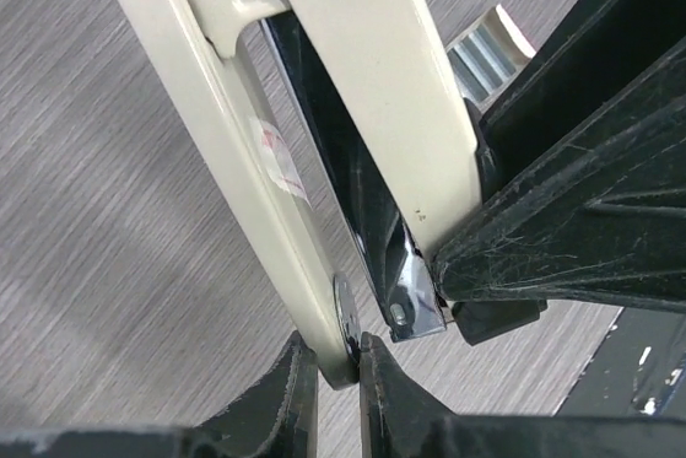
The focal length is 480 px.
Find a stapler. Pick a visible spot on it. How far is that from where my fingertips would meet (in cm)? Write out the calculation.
Where the fingertips would meet: pixel (336, 344), depth ≈ 14.9 cm
Stapler: pixel (371, 98), depth ≈ 9.2 cm
Forward = object depth - fingertip depth = 9.2 - 14.9 = -5.7 cm
Right of the fingertips ≈ 0.8 cm
Down from the fingertips ≈ -5.4 cm
Total distance = √(forward² + right² + down²) = √((-5.7)² + 0.8² + (-5.4)²) = 7.9 cm
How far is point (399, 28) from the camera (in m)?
0.085
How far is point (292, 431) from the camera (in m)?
0.079
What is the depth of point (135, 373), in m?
0.246
